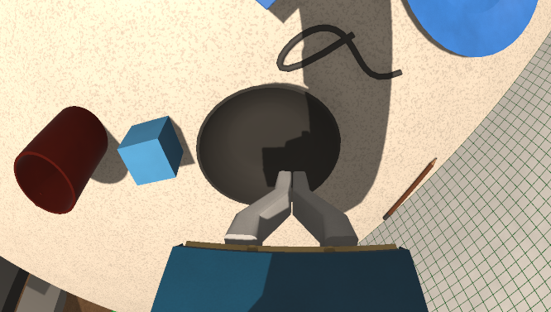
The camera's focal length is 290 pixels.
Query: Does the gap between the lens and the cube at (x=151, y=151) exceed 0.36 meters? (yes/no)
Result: No.
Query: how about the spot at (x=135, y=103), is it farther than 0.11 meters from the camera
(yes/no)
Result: Yes.
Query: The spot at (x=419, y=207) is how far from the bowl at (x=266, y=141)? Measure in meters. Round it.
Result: Roughly 0.42 meters.
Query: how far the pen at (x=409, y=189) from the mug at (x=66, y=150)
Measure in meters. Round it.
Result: Around 0.40 meters, point to point.
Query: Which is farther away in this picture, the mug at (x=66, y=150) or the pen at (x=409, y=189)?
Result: The pen lies farther out.
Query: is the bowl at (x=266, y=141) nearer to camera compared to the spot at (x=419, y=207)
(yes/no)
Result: Yes.
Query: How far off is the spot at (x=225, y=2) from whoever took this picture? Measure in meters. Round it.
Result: Approximately 0.22 meters.
